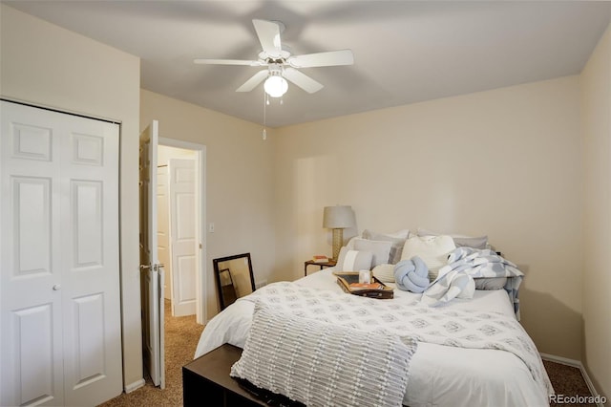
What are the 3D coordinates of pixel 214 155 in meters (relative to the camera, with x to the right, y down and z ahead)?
(-1.10, -0.58, 3.71)

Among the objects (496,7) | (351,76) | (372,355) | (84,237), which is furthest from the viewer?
(351,76)

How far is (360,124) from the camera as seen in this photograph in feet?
12.5

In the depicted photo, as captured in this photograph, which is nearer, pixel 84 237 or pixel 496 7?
pixel 496 7

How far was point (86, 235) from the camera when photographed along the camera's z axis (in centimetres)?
208

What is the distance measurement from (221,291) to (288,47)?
277cm

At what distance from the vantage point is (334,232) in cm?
378

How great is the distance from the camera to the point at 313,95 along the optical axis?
315 centimetres

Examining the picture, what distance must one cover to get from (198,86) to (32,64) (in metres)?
1.24

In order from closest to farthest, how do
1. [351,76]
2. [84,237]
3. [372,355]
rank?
1. [372,355]
2. [84,237]
3. [351,76]

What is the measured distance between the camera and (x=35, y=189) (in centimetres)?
186

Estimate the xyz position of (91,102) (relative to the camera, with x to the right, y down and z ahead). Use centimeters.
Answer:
(-147, -69, 211)

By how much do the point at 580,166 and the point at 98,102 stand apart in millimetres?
3858

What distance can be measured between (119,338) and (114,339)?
4 cm

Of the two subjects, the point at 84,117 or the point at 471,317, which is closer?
the point at 471,317

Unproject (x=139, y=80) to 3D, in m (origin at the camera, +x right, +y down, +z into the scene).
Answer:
(-1.39, -1.03, 2.58)

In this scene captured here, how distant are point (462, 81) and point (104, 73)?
2.93m

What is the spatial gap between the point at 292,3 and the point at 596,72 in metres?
2.23

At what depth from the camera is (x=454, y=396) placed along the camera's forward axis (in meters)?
1.25

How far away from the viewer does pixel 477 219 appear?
3084mm

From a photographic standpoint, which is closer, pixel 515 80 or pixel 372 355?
pixel 372 355

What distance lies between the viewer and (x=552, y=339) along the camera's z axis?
276cm

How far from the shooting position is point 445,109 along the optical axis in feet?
10.7
